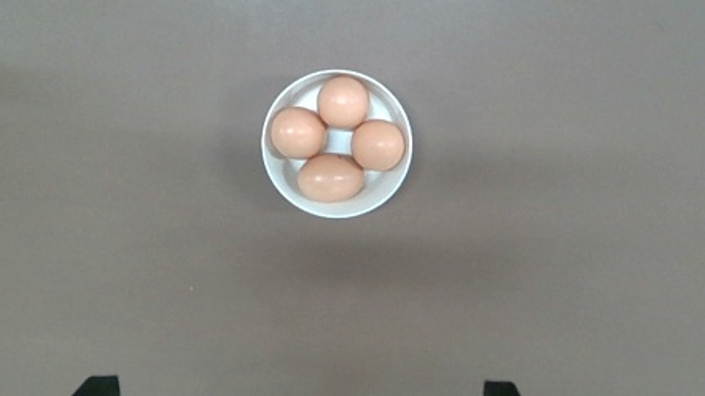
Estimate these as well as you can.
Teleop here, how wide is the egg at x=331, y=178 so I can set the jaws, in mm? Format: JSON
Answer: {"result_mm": 52}
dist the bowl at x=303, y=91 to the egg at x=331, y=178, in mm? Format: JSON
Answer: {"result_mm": 76}
